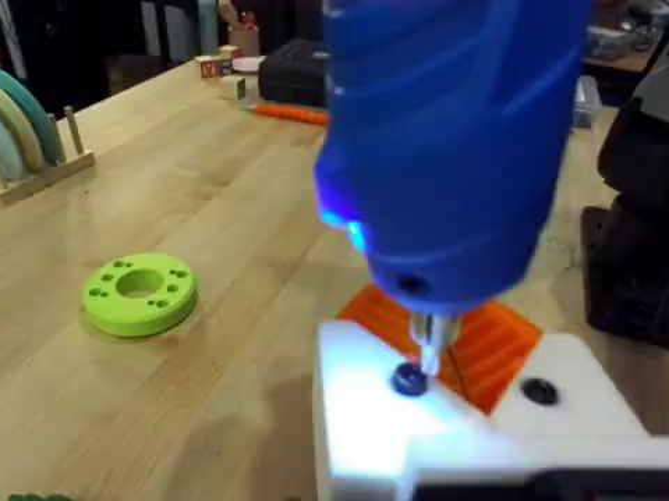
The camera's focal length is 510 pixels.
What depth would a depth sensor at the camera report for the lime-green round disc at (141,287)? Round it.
That's 17 in.
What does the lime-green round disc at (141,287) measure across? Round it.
Close to 3 in.
